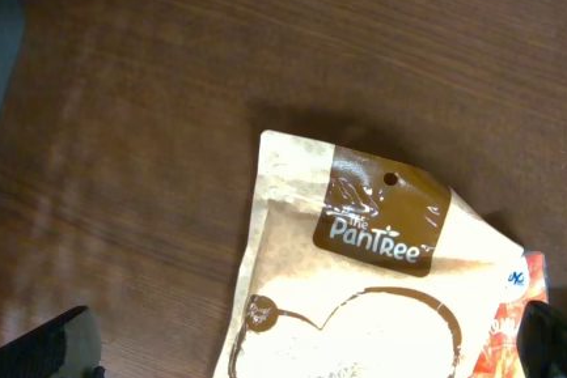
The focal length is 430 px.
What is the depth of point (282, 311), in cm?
25.9
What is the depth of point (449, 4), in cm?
27.4
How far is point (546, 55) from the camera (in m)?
0.272
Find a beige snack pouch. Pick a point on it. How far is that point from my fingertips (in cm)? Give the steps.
Where the fingertips would meet: at (307, 328), depth ≈ 9.5 cm
Beige snack pouch: at (376, 263), depth ≈ 24.6 cm
Ahead = object depth - fingertip depth = 24.6 - 9.5 = 15.1 cm
Right of the fingertips ≈ 3.8 cm
Down from the fingertips ≈ 1.6 cm
Distance = sqrt(ahead^2 + right^2 + down^2) = sqrt(15.1^2 + 3.8^2 + 1.6^2) = 15.7 cm
